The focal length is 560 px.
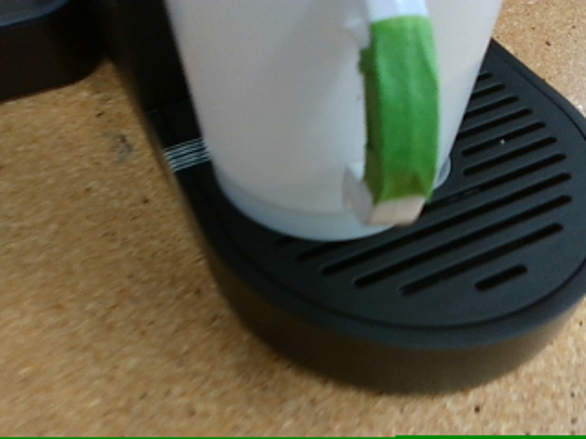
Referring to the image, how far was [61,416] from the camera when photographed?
0.145 metres

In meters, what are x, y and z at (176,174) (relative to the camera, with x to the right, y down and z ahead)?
(-0.035, -0.012, 0.156)

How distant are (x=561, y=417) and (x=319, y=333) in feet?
0.221

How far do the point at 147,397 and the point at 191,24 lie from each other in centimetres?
9.6

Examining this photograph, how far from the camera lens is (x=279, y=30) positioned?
9.2 cm

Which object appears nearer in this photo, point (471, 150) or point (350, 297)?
point (350, 297)

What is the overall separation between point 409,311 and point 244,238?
1.76 inches

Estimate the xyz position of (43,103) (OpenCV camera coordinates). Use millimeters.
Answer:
(-100, -45, 218)

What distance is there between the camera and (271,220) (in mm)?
140

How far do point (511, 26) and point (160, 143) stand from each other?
174 millimetres

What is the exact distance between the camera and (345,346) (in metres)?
0.132

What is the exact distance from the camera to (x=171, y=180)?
16.8cm

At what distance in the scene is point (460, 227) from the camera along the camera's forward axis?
144 millimetres

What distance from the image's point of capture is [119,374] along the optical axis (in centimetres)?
15.1

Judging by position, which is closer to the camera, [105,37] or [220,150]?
[220,150]

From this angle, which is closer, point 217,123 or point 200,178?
point 217,123

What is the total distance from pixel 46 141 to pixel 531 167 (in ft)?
0.540

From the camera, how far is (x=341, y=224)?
0.440 ft

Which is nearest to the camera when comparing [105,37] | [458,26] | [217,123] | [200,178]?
[458,26]

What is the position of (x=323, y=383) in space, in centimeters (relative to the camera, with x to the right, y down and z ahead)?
(0.6, 4.3, 14.9)

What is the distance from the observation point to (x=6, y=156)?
0.201 meters

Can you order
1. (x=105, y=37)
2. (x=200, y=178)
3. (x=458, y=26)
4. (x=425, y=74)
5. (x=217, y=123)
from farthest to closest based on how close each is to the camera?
(x=105, y=37)
(x=200, y=178)
(x=217, y=123)
(x=458, y=26)
(x=425, y=74)
